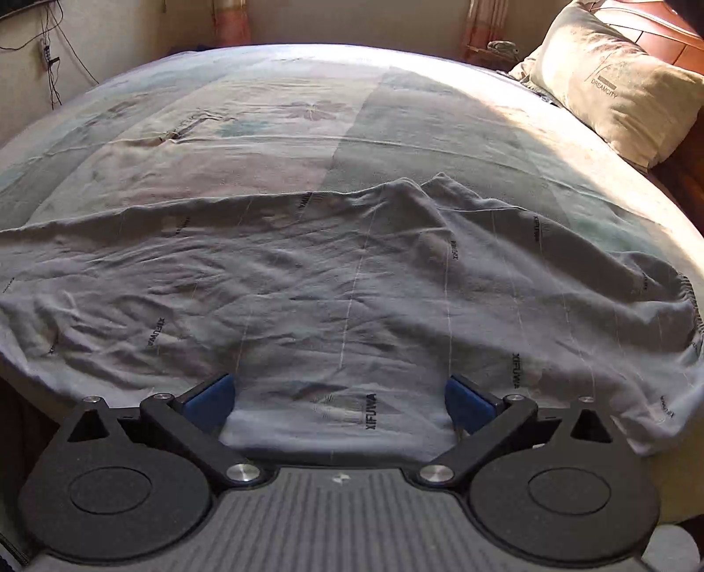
What's the range from the camera to point (117, 324)?
(A) 18 cm (B) 8 cm (C) 12 cm
A

How far apart are point (315, 301) and point (311, 58) in real space, point to point?
(A) 101 cm (B) 38 cm (C) 62 cm
A

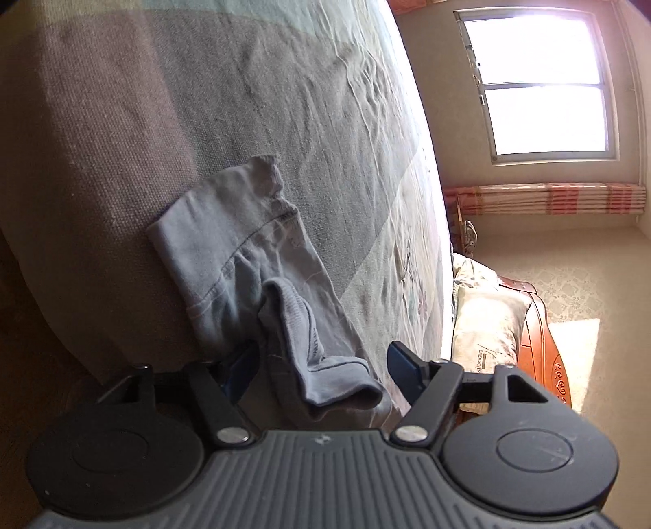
What's the range from the camera to point (63, 265)?
(A) 4 cm (B) 8 cm
B

How far apart are point (105, 177) and point (132, 121) in real space, point to point (centimeters)? No need to be exact.
3 cm

